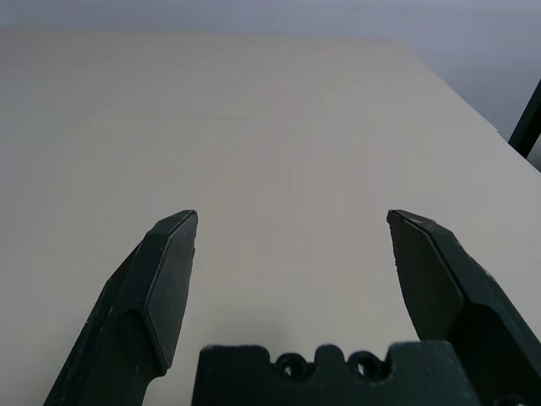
| lens-to-spot at (388, 287) distance | 21cm |
| depth reading for the spot at (394, 314) | 20cm |
| measured distance the spot at (176, 225) to the spot at (394, 314) | 15cm |
| nearest to cam (the spot at (467, 360)|the spot at (176, 225)) | The spot at (467, 360) |
| camera-to-spot at (471, 271) distance | 8cm |
| the spot at (95, 348) distance from viewpoint | 7cm |
| the spot at (155, 334) depth (from camera) | 8cm |
| est. distance the spot at (388, 287) to the spot at (95, 348) | 19cm |
